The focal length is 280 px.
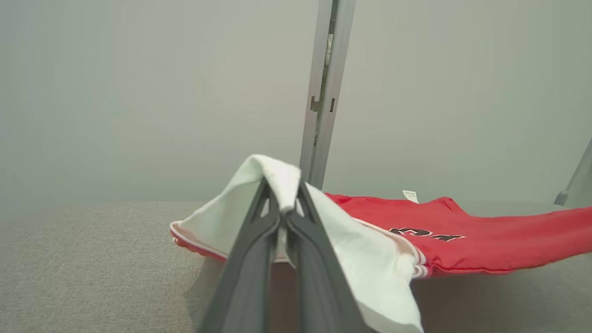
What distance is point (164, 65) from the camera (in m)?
0.574

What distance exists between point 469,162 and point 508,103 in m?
0.199

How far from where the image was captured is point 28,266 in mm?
265

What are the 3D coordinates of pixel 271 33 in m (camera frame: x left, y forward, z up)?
(0.053, 0.603, 0.296)

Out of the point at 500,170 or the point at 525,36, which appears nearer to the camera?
the point at 525,36

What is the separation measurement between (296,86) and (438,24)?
1.254 feet

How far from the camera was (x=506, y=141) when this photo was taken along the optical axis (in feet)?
2.899

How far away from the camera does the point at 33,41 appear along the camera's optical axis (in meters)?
0.490

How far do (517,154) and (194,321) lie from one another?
106.4 centimetres

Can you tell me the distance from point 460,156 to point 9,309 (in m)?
1.009

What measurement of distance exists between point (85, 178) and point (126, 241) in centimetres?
43.4

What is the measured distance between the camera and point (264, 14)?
58.4 centimetres

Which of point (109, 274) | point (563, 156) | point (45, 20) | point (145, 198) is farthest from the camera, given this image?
point (563, 156)

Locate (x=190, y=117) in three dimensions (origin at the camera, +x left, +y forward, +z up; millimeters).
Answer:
(248, 630, 117)

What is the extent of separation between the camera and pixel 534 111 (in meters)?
0.863

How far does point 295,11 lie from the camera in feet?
1.962

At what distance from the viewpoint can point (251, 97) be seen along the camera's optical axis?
64.7cm

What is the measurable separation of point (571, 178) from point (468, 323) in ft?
3.684

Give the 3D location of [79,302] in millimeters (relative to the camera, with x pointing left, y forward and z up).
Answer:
(202, 236, -128)

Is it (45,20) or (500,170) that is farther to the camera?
(500,170)

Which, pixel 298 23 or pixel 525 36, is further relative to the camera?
pixel 525 36

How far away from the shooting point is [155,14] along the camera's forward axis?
53.1 cm

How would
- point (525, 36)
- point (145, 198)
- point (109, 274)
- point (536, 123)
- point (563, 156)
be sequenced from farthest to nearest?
point (563, 156) → point (536, 123) → point (525, 36) → point (145, 198) → point (109, 274)
